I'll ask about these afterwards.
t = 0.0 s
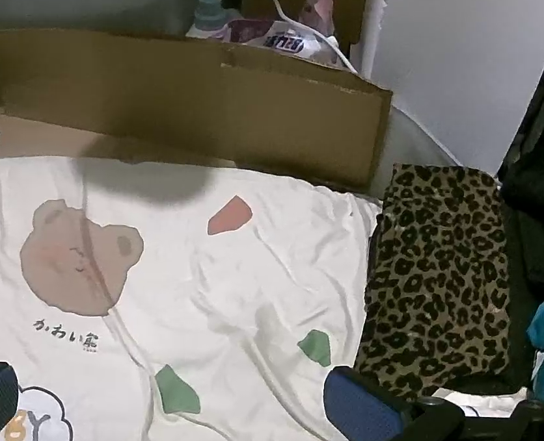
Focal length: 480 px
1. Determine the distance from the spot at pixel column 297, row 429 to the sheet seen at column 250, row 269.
About 23.3 cm.
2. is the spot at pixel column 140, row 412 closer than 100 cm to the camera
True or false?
True.
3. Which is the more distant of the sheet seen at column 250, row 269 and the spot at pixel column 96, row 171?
I'd go with the spot at pixel column 96, row 171.
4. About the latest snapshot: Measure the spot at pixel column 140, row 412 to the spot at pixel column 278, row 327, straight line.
Approximately 20.6 cm.
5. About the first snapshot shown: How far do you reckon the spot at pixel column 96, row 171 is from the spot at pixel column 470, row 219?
I'd say 59.5 cm.
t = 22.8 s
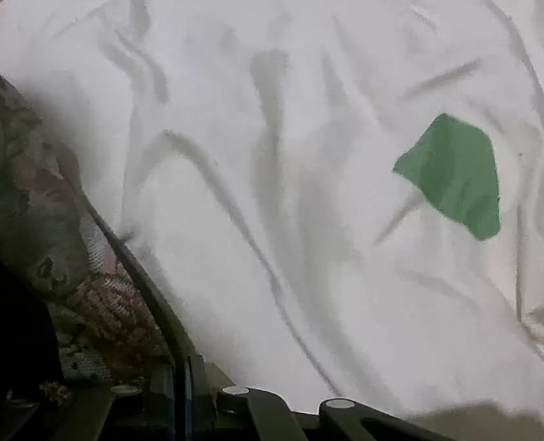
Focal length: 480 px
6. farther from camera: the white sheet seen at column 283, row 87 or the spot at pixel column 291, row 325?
The white sheet seen at column 283, row 87, by depth.
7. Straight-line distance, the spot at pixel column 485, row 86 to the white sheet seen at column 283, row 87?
Somewhere around 8.9 cm.
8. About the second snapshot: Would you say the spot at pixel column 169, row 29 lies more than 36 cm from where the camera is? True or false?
False.
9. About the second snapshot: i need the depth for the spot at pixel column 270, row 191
Its depth is about 18.7 cm.
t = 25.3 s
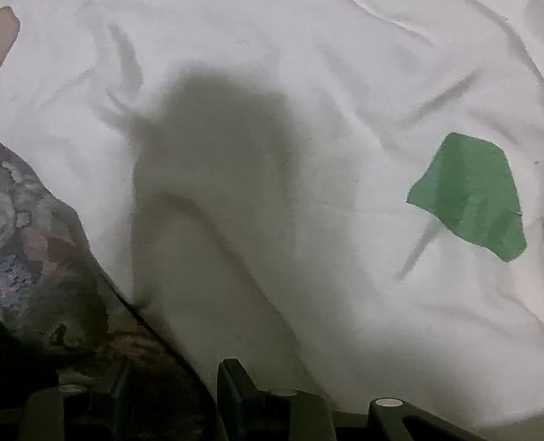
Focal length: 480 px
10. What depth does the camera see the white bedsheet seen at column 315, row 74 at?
About 20.8 cm.
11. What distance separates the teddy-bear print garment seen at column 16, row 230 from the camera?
Its depth is about 17.8 cm.
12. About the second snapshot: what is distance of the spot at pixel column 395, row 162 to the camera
The spot at pixel column 395, row 162 sits about 18.9 cm away.
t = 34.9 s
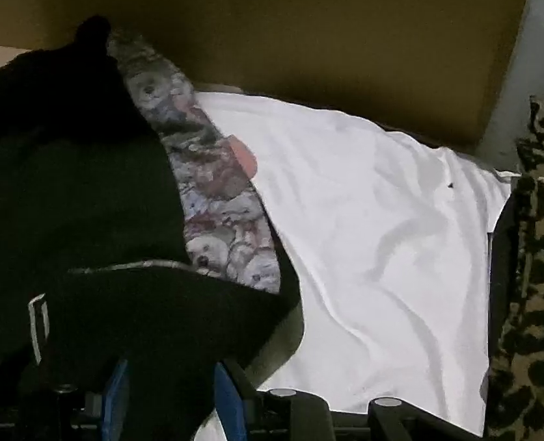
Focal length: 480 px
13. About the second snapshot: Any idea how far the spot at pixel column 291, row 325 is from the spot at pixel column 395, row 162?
Roughly 7.6 cm in a straight line.
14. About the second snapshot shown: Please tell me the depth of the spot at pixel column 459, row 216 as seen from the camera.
Estimated at 17.9 cm.
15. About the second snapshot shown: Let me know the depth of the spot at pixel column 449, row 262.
The camera is 17.4 cm from the spot at pixel column 449, row 262.
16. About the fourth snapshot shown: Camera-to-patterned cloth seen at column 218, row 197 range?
Around 34.0 cm.
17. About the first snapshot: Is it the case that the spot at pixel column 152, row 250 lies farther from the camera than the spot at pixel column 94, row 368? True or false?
True.
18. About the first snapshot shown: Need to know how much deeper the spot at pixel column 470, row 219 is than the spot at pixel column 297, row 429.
Around 12.6 cm deeper.
